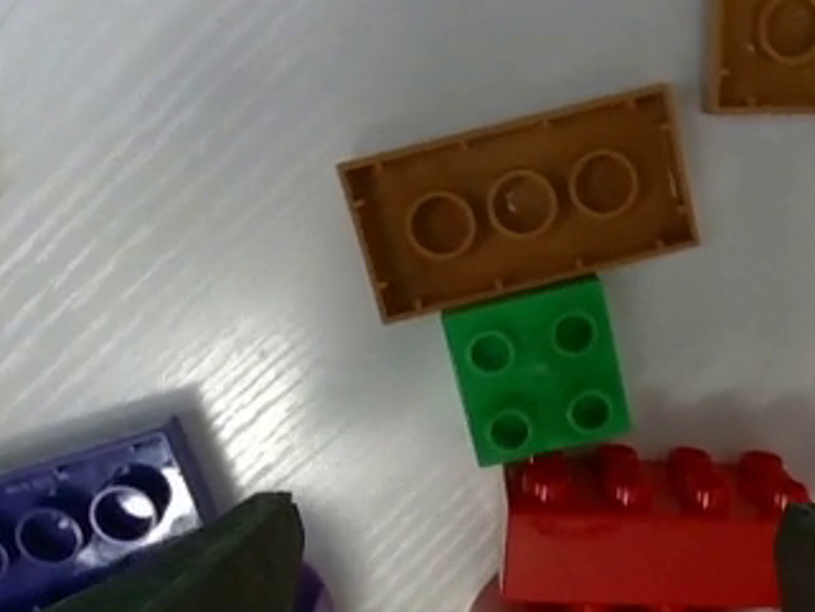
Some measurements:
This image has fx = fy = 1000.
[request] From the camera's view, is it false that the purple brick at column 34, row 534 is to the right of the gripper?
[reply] yes
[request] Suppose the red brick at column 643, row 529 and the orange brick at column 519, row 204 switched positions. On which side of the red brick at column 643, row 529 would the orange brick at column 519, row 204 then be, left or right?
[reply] right
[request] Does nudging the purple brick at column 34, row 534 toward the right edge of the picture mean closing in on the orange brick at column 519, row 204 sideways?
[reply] yes
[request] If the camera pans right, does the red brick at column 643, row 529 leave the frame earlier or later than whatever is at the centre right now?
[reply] later
